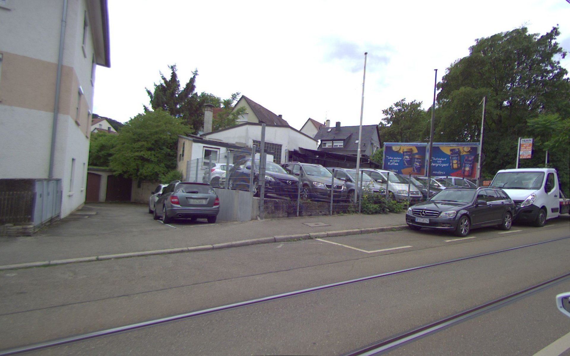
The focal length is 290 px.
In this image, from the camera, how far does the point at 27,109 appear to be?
9.63m

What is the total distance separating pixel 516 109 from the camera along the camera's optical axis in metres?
24.1

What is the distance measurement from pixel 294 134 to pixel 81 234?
69.5 feet

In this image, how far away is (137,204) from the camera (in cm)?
2125

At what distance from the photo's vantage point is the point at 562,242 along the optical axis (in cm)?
743

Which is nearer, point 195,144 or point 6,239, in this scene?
point 6,239

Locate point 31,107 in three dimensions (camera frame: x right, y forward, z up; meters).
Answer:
(-8.48, 9.69, 2.32)

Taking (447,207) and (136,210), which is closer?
(447,207)

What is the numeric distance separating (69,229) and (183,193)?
9.90 ft

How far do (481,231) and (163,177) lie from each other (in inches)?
727

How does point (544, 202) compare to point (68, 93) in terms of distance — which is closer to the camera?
point (68, 93)

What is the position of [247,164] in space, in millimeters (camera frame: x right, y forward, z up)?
(-1329, 9877, 519)

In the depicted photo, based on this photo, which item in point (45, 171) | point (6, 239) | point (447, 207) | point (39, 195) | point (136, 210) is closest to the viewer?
point (6, 239)

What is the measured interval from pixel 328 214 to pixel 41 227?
344 inches

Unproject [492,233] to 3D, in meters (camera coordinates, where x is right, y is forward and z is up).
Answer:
(6.21, 8.81, -1.54)

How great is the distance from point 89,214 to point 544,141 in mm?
29058

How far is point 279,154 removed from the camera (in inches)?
979

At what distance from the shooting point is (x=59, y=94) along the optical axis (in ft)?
32.9

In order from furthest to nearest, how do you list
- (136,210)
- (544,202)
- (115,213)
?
(136,210) > (115,213) > (544,202)

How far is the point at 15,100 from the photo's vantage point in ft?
31.1

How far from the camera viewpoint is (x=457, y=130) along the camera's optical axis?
84.6 feet

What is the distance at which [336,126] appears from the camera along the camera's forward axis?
1865 inches

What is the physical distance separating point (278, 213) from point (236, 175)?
6.75ft
